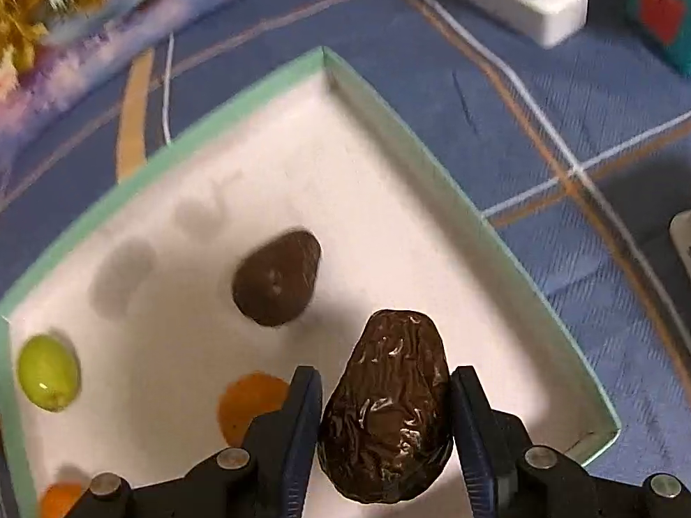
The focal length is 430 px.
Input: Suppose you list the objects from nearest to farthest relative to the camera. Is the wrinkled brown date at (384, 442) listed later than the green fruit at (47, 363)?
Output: No.
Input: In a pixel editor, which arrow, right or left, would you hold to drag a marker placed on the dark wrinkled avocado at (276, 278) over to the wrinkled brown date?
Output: Right.
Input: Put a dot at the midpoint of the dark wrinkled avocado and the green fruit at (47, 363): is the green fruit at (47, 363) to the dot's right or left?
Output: Left.
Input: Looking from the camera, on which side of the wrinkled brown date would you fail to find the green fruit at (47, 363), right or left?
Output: Right.
